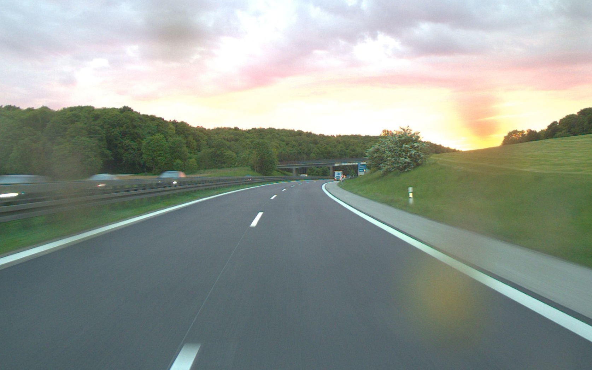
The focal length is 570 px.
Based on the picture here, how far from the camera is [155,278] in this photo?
822 cm

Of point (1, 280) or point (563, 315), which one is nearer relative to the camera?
point (563, 315)

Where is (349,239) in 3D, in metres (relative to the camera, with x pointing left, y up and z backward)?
(-1.24, -1.21, -13.35)

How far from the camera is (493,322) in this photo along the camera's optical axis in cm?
597

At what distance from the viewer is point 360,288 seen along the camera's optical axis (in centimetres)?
766

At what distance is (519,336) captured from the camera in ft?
17.9

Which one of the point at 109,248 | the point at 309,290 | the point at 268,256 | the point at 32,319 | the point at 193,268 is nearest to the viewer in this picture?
the point at 32,319

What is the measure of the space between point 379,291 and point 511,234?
751cm

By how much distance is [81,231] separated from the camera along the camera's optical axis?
14.4 m

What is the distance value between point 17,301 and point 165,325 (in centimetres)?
217

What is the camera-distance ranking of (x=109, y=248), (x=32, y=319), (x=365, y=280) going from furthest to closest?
(x=109, y=248) > (x=365, y=280) > (x=32, y=319)

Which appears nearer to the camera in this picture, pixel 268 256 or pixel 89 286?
pixel 89 286

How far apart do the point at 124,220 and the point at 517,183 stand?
15434 millimetres

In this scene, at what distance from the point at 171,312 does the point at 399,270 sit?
4.11 metres

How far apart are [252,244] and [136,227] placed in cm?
500

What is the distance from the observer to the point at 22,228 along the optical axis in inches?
542

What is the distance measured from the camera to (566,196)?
58.5 feet

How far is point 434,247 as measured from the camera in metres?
11.9

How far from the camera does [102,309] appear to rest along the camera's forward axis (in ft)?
21.1

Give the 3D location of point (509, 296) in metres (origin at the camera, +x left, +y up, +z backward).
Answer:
(-2.68, -1.33, -7.16)

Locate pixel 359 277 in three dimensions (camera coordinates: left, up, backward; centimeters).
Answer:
(-94, -130, -839)

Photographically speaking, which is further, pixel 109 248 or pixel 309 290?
pixel 109 248

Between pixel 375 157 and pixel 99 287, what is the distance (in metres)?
62.7
